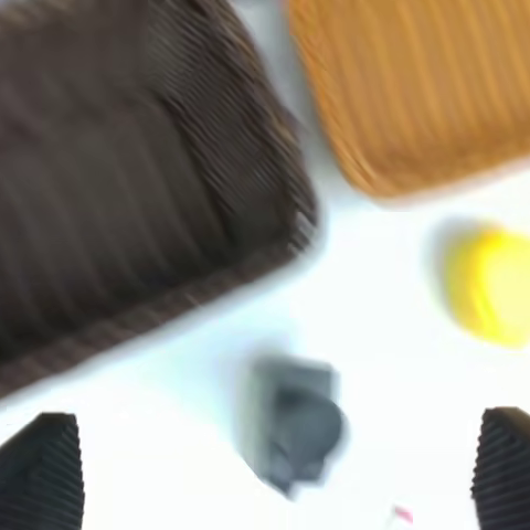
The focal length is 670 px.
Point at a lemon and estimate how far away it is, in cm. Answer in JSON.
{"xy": [497, 282], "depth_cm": 41.6}
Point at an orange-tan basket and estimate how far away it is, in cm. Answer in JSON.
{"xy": [453, 89], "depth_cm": 46.9}
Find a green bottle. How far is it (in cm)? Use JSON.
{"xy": [293, 424], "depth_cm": 31.8}
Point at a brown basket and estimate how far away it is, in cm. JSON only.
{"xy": [265, 123], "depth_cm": 36.3}
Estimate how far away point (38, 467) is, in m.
0.10
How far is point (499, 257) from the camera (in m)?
0.42
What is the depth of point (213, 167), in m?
0.42
